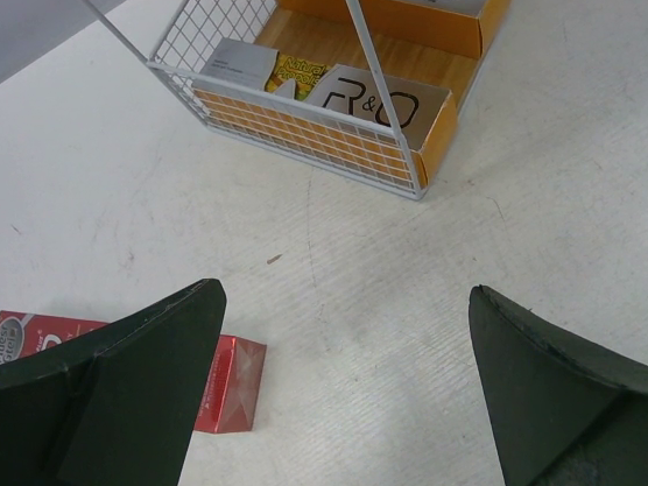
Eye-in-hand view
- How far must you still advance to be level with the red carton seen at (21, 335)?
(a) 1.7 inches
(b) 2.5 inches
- (b)
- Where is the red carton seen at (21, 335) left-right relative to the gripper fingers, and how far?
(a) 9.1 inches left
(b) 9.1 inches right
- (a)
